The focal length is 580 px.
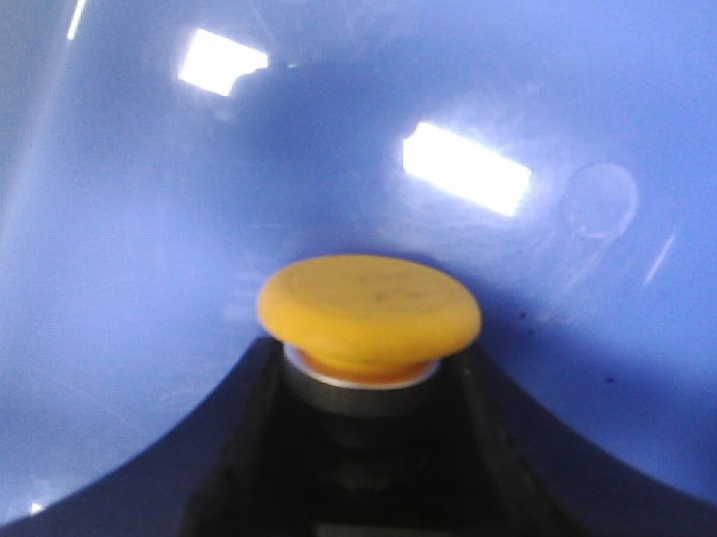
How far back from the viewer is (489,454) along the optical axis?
0.285 ft

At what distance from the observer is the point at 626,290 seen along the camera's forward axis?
122 millimetres

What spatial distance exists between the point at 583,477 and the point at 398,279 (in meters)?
0.049

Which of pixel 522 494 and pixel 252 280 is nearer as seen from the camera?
pixel 522 494

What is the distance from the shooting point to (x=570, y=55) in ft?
0.368

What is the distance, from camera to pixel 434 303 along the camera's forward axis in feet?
0.345

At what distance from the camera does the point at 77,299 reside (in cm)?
12.1

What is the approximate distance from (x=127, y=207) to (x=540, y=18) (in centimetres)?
8.9

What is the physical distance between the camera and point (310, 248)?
11.9cm

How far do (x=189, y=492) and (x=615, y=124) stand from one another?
10.0cm

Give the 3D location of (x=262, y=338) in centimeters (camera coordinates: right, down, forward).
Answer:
(-2.0, 1.4, 12.0)

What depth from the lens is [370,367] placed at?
3.93 inches

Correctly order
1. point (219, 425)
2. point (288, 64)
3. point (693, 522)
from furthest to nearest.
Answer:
point (288, 64), point (219, 425), point (693, 522)

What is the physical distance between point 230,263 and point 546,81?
0.073 metres

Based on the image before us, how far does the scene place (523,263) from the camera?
0.396 feet

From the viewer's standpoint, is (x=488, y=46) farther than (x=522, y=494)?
Yes

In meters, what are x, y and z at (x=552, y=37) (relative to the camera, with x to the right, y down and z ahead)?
(0.037, -0.045, 0.111)

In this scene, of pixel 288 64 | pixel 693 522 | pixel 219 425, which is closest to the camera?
pixel 693 522

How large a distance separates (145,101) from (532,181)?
0.254 ft

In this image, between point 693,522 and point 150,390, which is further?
point 150,390

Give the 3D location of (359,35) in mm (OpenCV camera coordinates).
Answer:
(0, -45, 110)

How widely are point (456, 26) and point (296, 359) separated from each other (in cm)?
7.0

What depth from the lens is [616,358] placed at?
0.126 m
